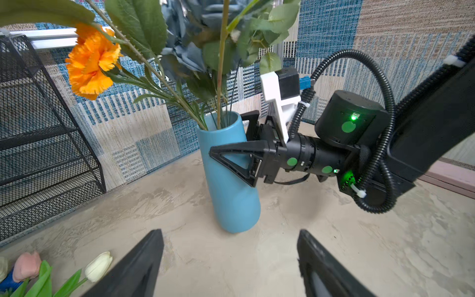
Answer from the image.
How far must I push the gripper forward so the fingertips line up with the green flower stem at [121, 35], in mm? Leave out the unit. 121
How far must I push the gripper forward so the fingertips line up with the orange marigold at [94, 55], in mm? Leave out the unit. 118
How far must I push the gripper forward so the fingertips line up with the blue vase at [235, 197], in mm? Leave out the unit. 168
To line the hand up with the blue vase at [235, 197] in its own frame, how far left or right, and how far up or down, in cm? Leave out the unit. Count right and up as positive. (1.5, -13.0)
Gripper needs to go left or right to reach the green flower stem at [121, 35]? left
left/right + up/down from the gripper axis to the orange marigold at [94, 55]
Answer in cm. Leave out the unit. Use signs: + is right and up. (-12.5, 8.7)
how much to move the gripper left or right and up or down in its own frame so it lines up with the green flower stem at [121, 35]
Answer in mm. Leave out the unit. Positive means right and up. (-98, 102)
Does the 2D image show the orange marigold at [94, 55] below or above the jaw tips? above
